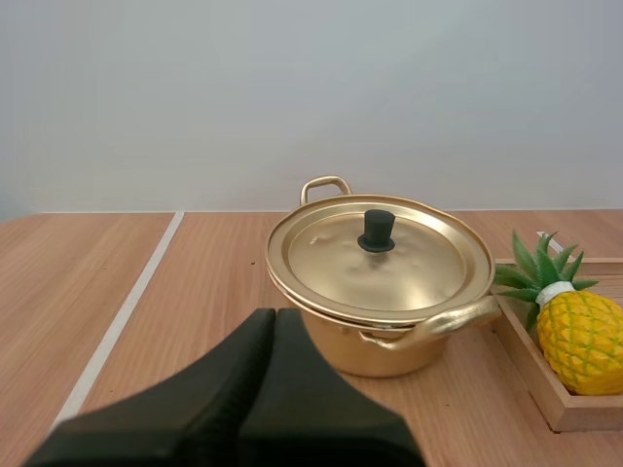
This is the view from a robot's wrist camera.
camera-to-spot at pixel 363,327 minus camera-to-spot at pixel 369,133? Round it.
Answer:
-23 cm
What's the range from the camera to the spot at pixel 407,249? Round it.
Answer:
29 cm
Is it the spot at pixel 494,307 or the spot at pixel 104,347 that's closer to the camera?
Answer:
the spot at pixel 494,307
